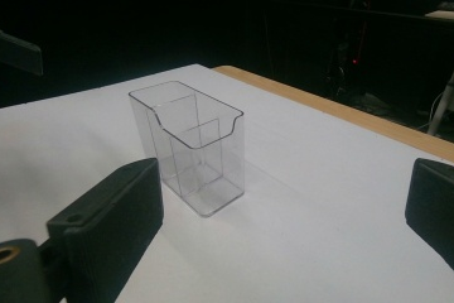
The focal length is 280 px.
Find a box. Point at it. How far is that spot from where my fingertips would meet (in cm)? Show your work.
Where the fingertips would meet: pixel (276, 167), depth ≈ 11.2 cm
Box: pixel (199, 157), depth ≈ 24.0 cm
Forward = object depth − fingertip depth = 24.0 − 11.2 = 12.8 cm
Right of the fingertips ≈ -5.6 cm
Down from the fingertips ≈ -0.1 cm
Total distance = √(forward² + right² + down²) = √(12.8² + (-5.6)² + (-0.1)²) = 14.0 cm
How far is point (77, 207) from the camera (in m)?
0.061
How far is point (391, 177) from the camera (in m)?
0.345
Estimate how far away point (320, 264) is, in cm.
24.2
